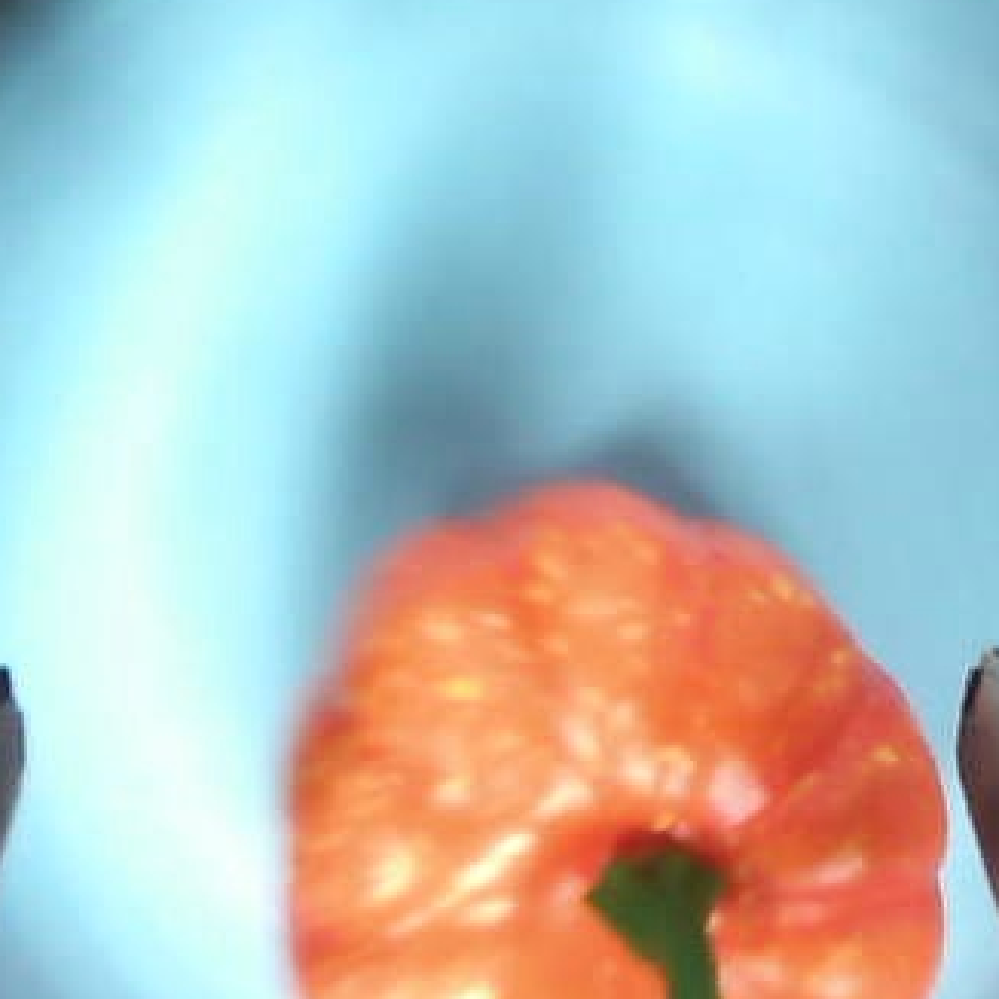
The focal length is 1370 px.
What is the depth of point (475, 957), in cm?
14.0
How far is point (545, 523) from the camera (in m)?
0.15
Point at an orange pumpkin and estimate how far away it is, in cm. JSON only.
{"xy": [615, 795], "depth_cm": 13.9}
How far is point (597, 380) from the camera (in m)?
0.20
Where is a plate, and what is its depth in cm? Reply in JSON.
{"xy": [447, 154], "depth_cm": 19.7}
